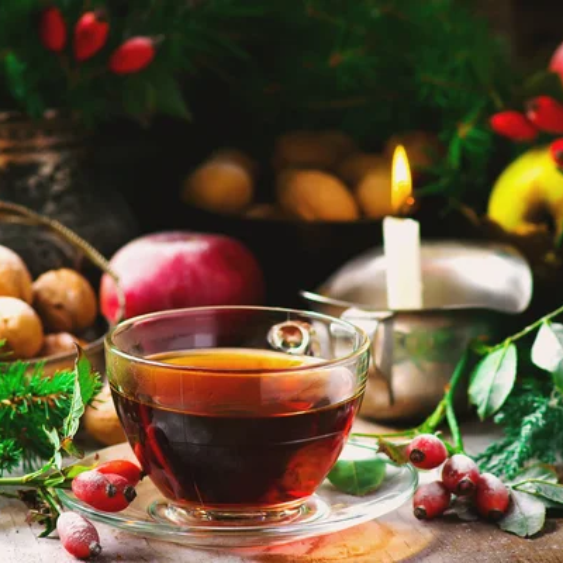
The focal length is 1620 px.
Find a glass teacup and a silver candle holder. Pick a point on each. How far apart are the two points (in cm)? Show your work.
Glass teacup: at (235, 406), depth ≈ 61.2 cm
Silver candle holder: at (428, 328), depth ≈ 74.2 cm
Offset in the image plane ≈ 8.9 cm
Depth offset = 74.2 - 61.2 = 13.0 cm
Total distance = √(offset in the image plane² + depth offset²) = √(8.9² + 13.0²) = 15.8 cm
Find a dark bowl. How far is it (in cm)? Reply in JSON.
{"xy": [311, 244], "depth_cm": 87.7}
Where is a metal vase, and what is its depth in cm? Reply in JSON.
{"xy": [11, 179], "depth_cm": 88.7}
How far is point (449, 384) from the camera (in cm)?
75.0
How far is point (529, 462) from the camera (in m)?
0.722
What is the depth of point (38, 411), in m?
0.684
